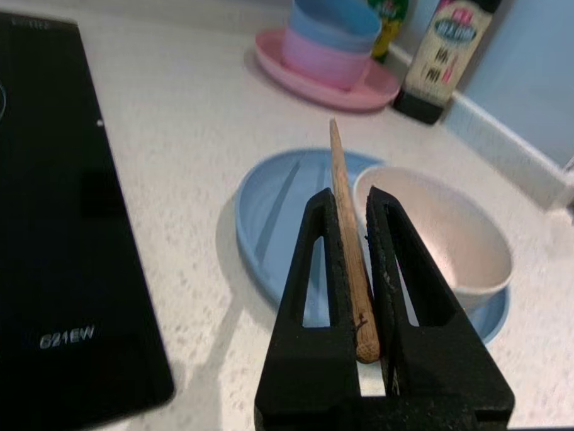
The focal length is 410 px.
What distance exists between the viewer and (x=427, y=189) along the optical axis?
0.31 meters

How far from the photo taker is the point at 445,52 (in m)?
0.51

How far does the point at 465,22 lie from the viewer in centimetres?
48.4

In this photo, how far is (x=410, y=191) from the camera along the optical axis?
1.003ft

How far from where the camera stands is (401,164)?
0.45 metres

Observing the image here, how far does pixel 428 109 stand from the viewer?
21.87 inches

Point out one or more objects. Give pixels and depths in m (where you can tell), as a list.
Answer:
- black glass cooktop [15,206]
- pink plate [361,96]
- single light-brown wooden chopstick [350,237]
- plain off-white round bowl [444,237]: 0.313 m
- speckled pale countertop [185,143]

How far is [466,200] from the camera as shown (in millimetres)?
297
